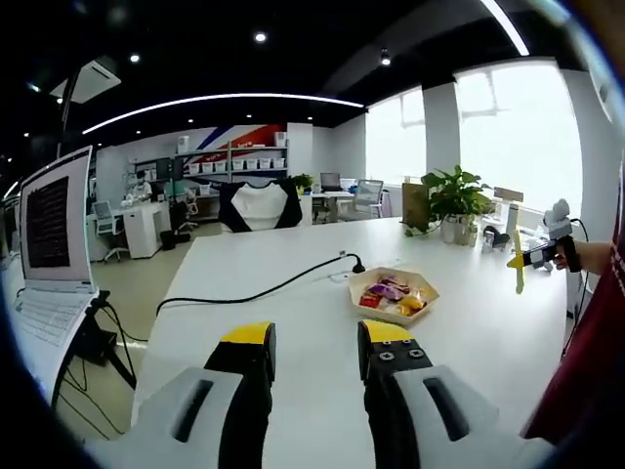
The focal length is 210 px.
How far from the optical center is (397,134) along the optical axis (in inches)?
123.16

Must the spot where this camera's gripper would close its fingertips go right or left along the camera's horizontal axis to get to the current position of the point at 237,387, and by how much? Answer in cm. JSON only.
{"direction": "left", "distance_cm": 2.5}

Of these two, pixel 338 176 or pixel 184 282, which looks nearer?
pixel 184 282

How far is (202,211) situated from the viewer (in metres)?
4.25

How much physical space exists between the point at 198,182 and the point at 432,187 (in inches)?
188.60

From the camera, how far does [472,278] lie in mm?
478

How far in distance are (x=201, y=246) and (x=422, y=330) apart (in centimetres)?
84.0

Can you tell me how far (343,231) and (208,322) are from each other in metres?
0.79

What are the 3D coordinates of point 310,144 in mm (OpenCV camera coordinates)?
(-214, -2212, 4846)

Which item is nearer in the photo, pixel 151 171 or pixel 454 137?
pixel 454 137

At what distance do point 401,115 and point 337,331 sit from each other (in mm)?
3670

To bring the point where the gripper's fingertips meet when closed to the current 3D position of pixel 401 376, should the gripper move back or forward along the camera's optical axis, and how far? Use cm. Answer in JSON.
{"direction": "back", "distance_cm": 7.0}

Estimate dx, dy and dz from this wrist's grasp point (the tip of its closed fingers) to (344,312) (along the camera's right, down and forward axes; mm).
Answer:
(55, 112, 269)

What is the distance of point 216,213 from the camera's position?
14.311ft

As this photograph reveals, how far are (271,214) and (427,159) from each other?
2.54 meters

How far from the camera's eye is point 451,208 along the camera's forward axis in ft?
2.65

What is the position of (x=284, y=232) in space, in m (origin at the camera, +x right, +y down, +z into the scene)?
(-0.168, 0.000, 1.010)

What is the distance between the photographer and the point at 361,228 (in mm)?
1073

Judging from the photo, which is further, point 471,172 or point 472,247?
point 471,172

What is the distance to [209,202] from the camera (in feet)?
14.05

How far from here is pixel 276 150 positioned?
4.69 meters

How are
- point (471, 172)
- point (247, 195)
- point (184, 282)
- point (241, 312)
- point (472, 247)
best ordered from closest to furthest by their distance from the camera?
point (241, 312), point (184, 282), point (472, 247), point (247, 195), point (471, 172)

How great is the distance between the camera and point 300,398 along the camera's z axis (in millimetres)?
202

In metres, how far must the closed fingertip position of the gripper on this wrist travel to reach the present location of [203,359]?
0.27

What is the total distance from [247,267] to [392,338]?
22.54 inches

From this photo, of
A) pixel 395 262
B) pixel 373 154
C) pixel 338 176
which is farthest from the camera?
pixel 373 154

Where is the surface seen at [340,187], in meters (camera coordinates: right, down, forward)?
(0.364, -0.752, 3.374)
